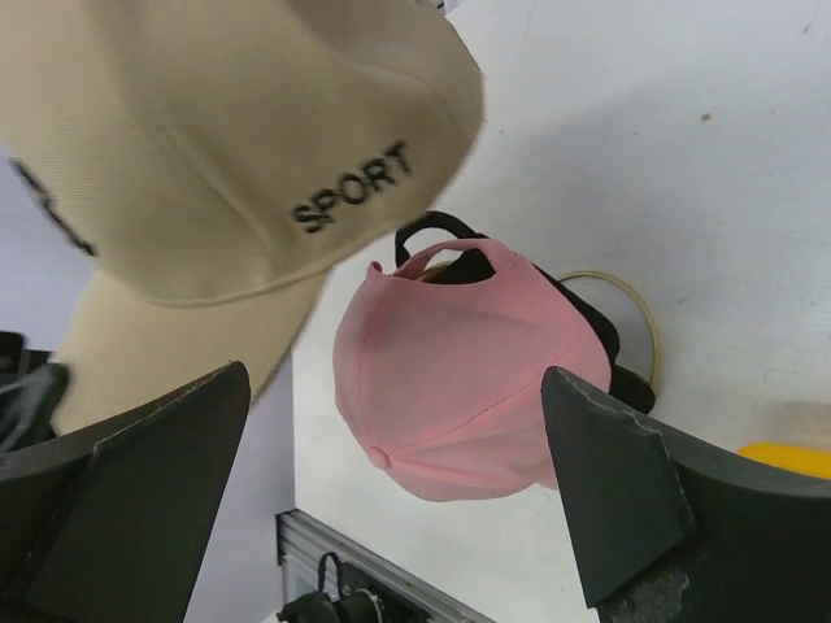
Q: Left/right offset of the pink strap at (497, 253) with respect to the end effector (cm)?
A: right by 5.3 cm
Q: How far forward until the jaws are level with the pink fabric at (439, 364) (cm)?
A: about 7.6 cm
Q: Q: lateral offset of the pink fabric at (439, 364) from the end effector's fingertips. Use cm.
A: right by 1.9 cm
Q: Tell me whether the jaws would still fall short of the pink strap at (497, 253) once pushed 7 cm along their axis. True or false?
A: true
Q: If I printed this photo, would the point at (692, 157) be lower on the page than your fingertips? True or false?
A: false
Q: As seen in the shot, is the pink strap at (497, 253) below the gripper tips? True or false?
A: false
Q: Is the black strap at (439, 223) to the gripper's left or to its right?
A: right
